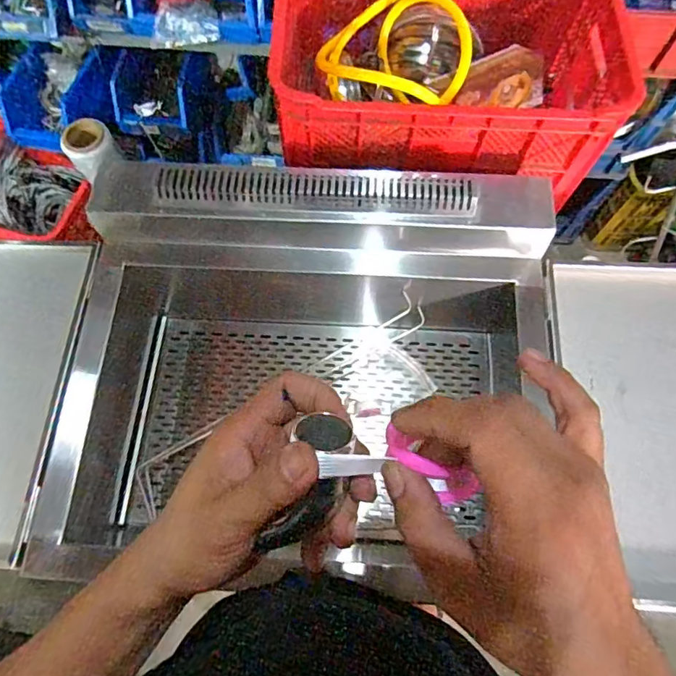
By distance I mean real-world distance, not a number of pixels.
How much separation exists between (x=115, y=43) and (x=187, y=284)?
2.715ft

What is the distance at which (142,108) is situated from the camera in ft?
4.479

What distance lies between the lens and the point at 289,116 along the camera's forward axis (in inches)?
27.81

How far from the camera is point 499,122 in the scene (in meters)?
0.702

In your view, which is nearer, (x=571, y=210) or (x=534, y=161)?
(x=534, y=161)

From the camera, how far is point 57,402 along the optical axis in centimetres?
70.1

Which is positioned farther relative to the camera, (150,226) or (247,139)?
(247,139)

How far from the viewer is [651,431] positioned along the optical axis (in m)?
0.692

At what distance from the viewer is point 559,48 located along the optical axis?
89.4cm

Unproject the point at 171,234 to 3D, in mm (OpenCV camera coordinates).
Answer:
(-274, -170, 830)

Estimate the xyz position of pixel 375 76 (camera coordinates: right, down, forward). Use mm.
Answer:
(56, -391, 745)

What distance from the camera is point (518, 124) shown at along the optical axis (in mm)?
708

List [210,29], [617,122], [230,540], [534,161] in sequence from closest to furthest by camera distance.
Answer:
[230,540], [617,122], [534,161], [210,29]

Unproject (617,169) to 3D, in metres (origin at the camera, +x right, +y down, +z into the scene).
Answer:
(0.723, -0.436, 1.285)

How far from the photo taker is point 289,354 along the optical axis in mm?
905

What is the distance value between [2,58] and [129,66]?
0.410 metres

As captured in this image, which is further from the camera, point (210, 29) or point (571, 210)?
point (571, 210)

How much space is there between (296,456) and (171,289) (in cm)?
71.2

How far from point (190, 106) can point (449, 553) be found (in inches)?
58.31

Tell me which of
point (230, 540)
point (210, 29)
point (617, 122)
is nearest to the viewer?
point (230, 540)

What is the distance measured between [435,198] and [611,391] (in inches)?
14.61

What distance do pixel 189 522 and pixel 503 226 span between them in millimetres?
622

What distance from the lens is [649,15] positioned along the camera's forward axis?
92.3 cm
